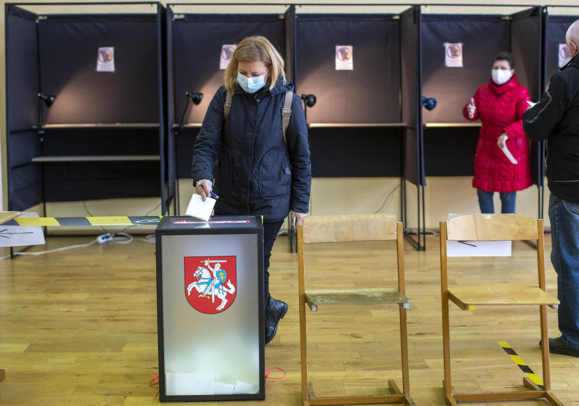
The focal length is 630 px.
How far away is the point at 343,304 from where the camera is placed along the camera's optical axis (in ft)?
7.47

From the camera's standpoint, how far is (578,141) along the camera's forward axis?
104 inches

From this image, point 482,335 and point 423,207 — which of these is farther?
point 423,207

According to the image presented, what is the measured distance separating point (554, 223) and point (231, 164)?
1460 millimetres

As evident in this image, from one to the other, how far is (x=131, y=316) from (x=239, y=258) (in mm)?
1361

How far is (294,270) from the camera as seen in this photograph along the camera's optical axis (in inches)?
174

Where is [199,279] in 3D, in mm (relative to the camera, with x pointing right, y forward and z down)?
(-337, 2363, 286)

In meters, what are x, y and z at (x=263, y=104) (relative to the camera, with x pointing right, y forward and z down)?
(-0.11, 2.66, -0.42)

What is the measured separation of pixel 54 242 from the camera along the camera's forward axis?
17.6 ft

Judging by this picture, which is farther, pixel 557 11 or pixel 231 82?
pixel 557 11

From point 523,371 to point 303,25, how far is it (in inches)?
142

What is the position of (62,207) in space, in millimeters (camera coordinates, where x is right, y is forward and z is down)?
(-2040, 5645, 38)

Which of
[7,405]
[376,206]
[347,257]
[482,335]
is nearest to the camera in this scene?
[7,405]

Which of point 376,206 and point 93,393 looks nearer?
point 93,393

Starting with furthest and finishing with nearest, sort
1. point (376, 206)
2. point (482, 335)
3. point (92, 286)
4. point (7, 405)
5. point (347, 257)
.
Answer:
point (376, 206) → point (347, 257) → point (92, 286) → point (482, 335) → point (7, 405)

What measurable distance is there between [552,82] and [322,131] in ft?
10.0

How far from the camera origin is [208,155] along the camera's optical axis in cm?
272

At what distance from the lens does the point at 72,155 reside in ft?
17.9

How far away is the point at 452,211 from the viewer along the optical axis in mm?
5750

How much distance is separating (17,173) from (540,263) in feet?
13.1

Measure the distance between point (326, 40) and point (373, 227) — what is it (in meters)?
3.27

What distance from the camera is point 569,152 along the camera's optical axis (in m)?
2.66

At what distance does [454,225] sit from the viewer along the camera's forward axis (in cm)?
251
